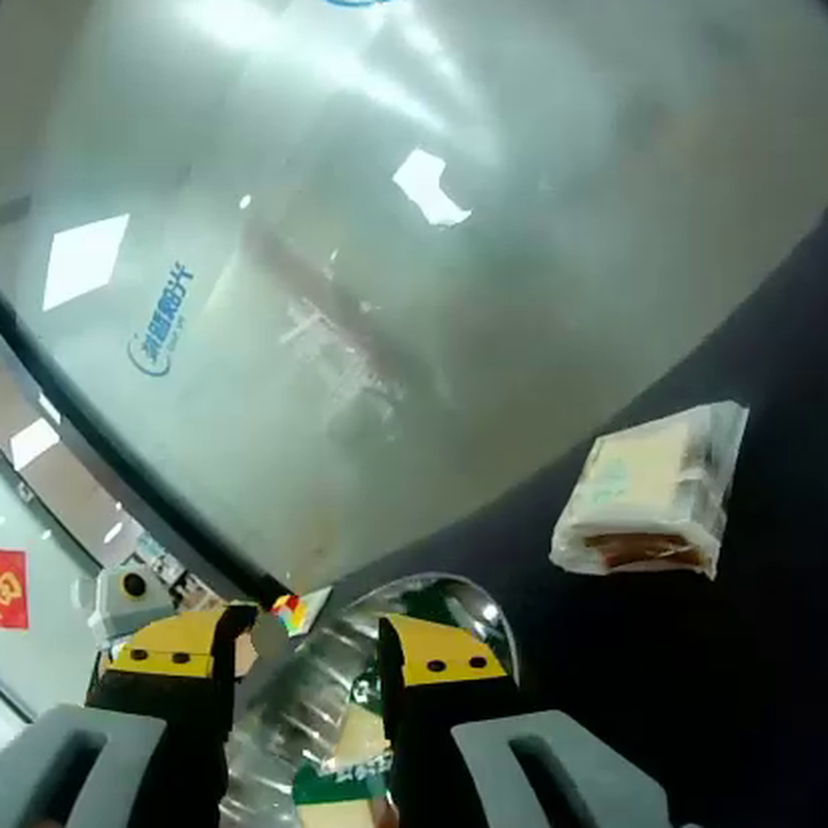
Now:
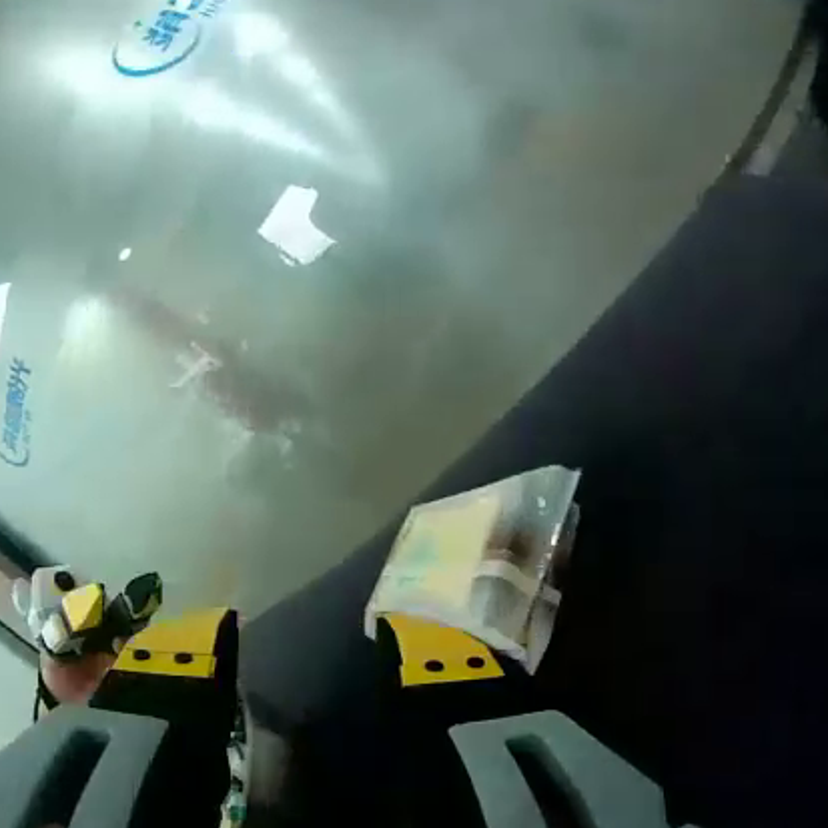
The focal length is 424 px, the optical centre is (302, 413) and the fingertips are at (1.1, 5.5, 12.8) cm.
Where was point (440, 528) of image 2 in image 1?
[628, 453]
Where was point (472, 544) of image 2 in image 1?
[669, 460]
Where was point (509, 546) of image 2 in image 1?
[705, 458]
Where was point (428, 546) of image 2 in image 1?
[618, 468]
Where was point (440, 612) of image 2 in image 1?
[640, 515]
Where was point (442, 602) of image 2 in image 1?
[642, 508]
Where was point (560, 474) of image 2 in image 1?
[734, 410]
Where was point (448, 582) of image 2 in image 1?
[647, 491]
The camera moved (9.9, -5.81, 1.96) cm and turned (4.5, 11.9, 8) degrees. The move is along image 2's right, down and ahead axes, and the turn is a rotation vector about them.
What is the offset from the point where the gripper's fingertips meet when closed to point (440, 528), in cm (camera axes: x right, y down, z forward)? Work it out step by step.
Same point in image 1: (628, 453)
Lens distortion: too large to triangulate
Depth: about 26.5 cm
Right of the camera: about 9.2 cm
Down from the camera: about 7.6 cm
Offset = (right, down, depth) - fingertips = (9.2, 7.6, 26.5) - (1.1, 5.5, 12.8) = (8.1, 2.1, 13.7) cm
Would closing now pinch that exact spot? no
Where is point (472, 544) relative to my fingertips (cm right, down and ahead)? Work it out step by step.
Same point in image 1: (669, 460)
Lens distortion: too large to triangulate
Depth: about 22.3 cm
Right of the camera: about 9.8 cm
Down from the camera: about 7.6 cm
Offset = (right, down, depth) - fingertips = (9.8, 7.6, 22.3) - (1.1, 5.5, 12.8) = (8.7, 2.1, 9.5) cm
Would closing now pinch that exact spot? no
